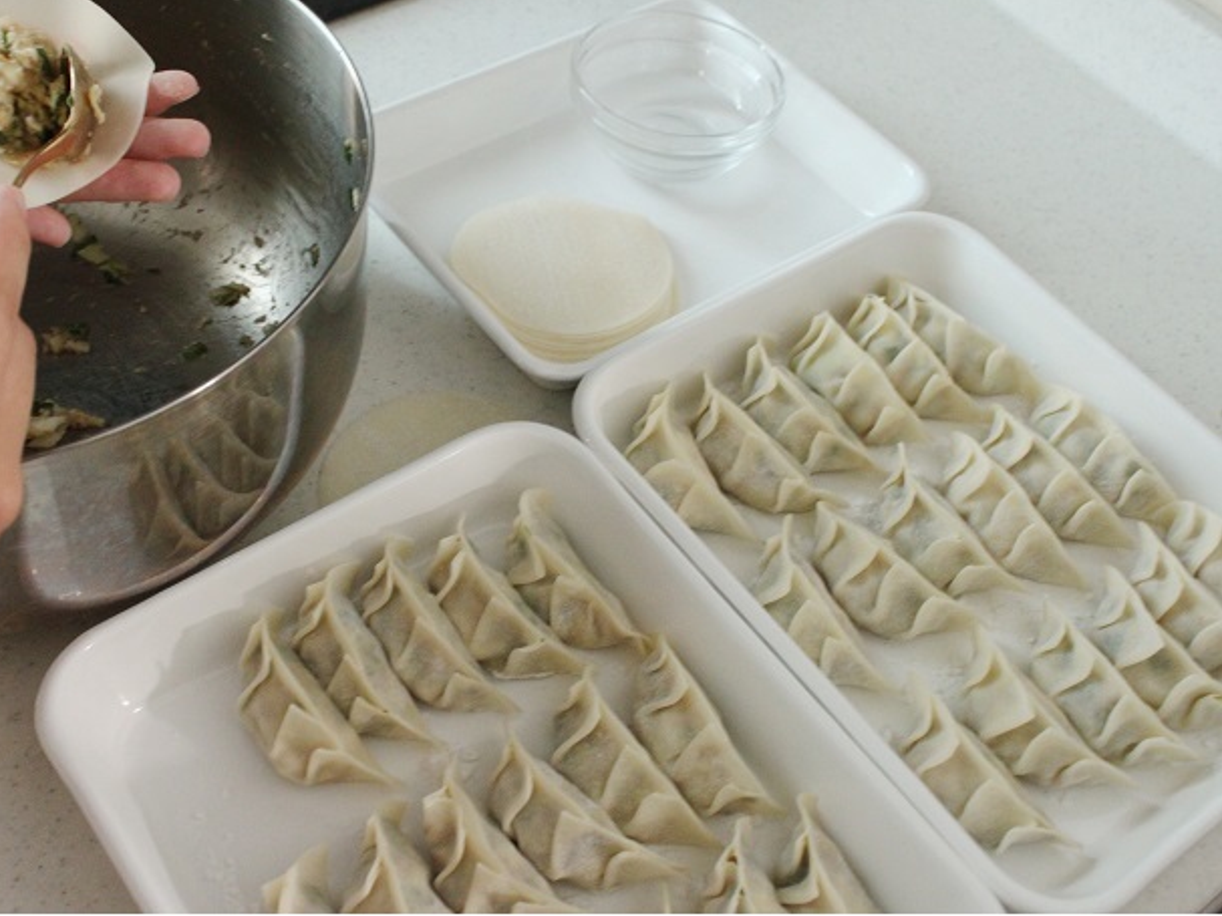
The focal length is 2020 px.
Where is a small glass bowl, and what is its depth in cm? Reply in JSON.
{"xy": [677, 91], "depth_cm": 86.0}
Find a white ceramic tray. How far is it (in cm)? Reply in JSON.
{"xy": [256, 818], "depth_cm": 62.0}
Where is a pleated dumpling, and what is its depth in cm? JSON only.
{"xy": [566, 826], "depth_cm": 61.2}
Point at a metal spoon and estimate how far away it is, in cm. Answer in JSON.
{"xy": [69, 129], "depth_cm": 67.7}
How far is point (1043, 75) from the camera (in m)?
0.876
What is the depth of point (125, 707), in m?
0.632
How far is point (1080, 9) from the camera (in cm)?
88.8
